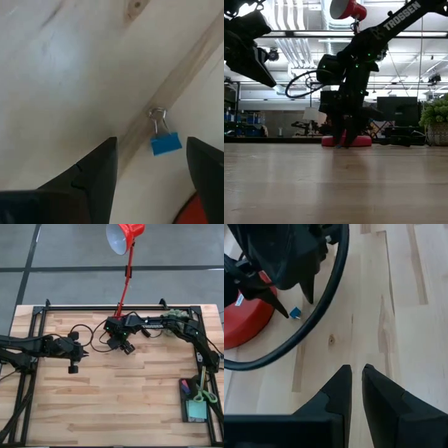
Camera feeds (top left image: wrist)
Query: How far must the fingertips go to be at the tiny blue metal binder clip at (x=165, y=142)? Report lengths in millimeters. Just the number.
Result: 6
